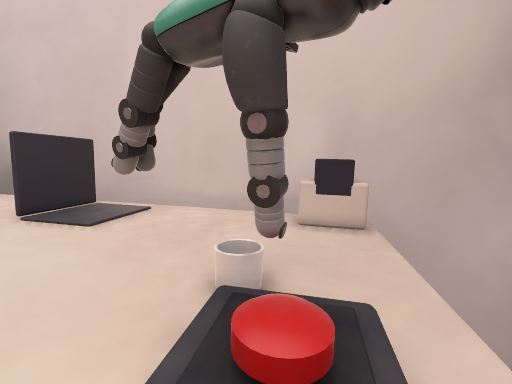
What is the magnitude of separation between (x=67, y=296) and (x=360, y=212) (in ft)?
2.05

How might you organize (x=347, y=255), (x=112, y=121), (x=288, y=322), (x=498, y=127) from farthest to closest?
(x=112, y=121), (x=498, y=127), (x=347, y=255), (x=288, y=322)

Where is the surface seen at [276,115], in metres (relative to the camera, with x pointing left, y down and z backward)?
(-0.012, -0.045, -0.154)

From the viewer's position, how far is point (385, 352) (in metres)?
0.16

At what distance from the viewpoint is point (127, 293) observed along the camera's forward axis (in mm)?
340

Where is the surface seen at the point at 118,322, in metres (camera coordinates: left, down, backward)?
(0.147, 0.139, -0.280)

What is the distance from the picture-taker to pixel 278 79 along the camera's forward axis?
0.15 metres

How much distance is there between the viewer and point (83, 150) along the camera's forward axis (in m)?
0.88

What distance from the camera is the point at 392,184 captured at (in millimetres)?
900

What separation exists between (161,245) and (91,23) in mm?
1075

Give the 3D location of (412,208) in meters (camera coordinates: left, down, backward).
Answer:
(-0.535, 0.056, -0.895)

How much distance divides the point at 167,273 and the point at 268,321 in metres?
0.31

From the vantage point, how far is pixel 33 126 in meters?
1.19

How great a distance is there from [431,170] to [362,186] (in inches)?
14.53

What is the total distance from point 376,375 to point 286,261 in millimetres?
321

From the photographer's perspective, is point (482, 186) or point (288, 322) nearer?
point (288, 322)

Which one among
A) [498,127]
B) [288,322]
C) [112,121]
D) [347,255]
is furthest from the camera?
[112,121]

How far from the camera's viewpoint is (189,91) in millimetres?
1014

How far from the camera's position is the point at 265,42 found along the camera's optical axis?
0.457ft

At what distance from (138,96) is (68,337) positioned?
0.24 metres

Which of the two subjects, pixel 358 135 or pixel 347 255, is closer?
pixel 347 255

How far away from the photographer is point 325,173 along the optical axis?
2.267 feet

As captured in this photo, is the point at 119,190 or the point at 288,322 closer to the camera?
the point at 288,322
